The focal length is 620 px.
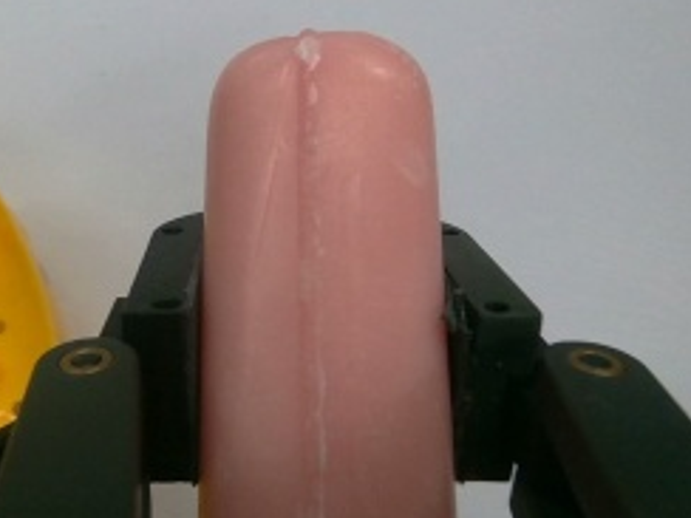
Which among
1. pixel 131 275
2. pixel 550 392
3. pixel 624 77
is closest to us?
pixel 550 392

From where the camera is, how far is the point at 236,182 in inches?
3.34

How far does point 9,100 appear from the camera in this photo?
208 mm

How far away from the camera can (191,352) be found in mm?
80

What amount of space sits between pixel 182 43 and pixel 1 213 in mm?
119

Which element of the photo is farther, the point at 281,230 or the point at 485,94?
the point at 485,94

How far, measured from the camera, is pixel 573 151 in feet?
0.814

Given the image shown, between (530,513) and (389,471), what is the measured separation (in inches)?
0.79

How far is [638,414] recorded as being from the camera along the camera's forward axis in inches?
2.78

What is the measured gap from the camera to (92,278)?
190 mm

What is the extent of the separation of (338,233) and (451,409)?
1.11 inches

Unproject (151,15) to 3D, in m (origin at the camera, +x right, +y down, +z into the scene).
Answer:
(-0.076, -0.095, 0.235)

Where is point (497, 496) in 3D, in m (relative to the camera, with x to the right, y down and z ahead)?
(0.045, 0.072, 0.189)

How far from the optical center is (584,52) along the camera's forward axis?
0.885 feet

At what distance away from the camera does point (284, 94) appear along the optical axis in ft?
0.280

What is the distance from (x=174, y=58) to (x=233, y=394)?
7.29 inches

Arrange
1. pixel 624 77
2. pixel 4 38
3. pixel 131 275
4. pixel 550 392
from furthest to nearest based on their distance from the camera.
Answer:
pixel 624 77 → pixel 4 38 → pixel 131 275 → pixel 550 392

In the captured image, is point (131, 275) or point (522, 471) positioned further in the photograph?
point (131, 275)

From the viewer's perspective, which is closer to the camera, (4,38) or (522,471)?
(522,471)

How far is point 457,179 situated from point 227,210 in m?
0.160

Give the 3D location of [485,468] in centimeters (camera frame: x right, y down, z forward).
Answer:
(1.9, 2.9, 8.7)

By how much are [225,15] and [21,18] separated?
0.078m

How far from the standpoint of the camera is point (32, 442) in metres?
0.059
